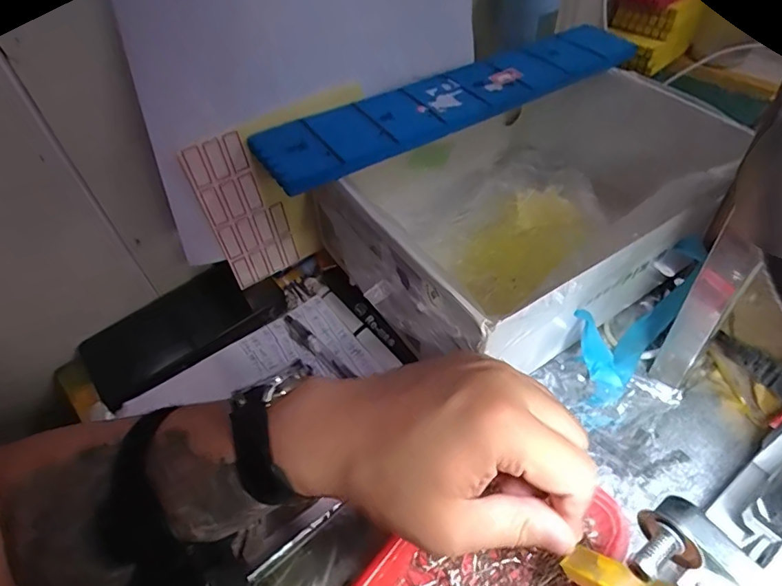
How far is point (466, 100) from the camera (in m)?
0.397
